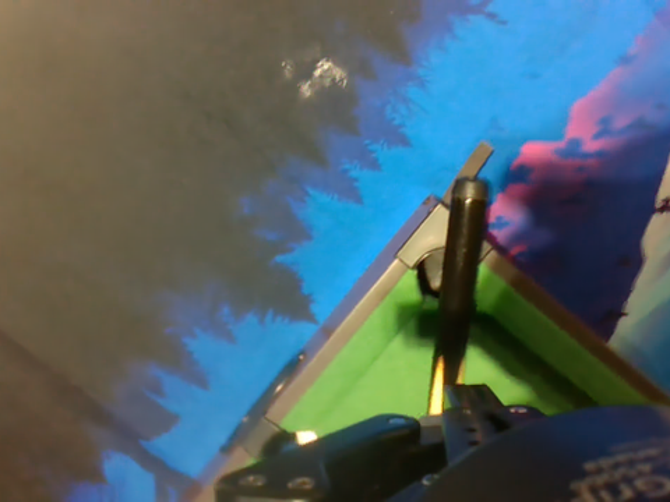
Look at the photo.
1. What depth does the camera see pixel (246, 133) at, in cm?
40.8cm
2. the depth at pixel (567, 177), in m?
0.397m
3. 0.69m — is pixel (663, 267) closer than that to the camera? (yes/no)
yes
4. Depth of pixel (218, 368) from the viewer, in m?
0.440m
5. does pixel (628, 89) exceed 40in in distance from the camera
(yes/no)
no
